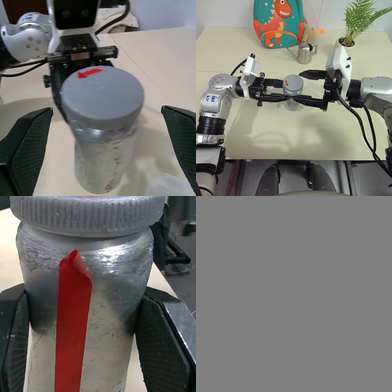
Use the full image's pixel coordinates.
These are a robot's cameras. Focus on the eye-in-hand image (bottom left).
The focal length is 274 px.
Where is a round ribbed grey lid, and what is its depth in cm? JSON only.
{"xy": [88, 197], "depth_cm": 6.7}
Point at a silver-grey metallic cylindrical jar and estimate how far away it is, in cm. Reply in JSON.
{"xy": [83, 336], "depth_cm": 8.2}
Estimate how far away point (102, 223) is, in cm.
6.7
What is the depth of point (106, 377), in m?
0.09
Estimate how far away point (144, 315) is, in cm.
8.6
